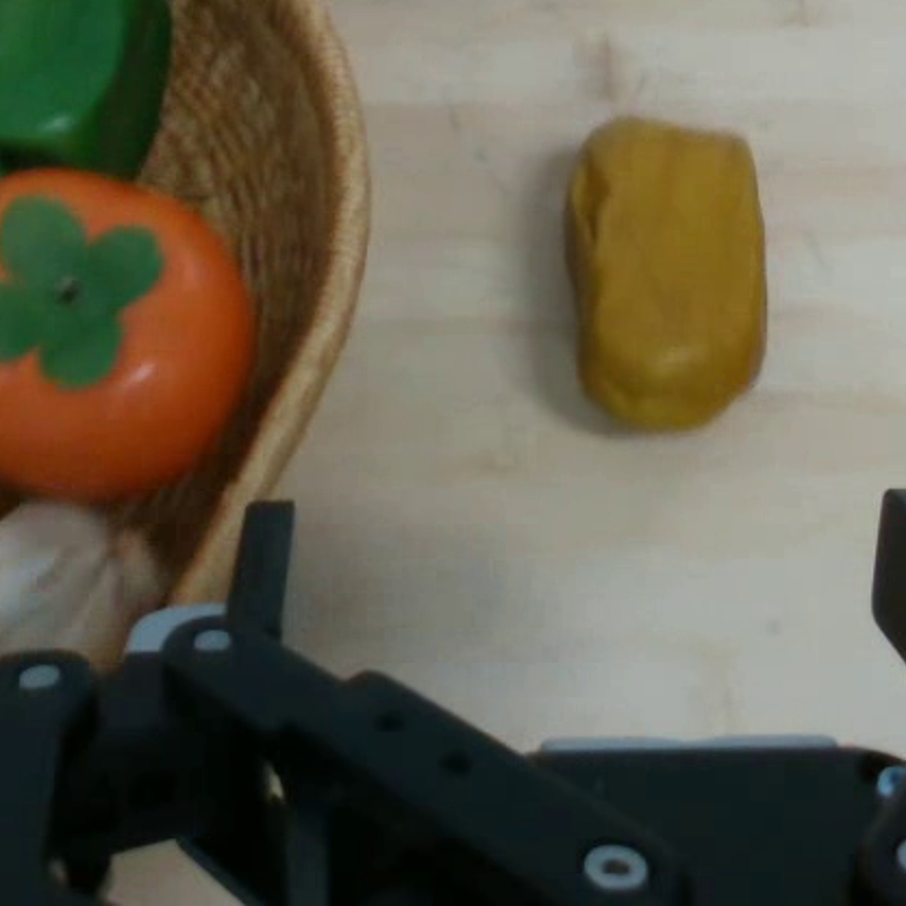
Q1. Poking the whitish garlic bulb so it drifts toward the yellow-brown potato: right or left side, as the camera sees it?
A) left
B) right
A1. A

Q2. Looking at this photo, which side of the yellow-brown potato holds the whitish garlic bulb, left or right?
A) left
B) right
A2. A

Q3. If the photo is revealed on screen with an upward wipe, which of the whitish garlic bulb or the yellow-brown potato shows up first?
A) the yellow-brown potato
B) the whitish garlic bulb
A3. B

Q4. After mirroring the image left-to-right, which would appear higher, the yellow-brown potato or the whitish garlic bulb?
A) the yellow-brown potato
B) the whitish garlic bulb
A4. A

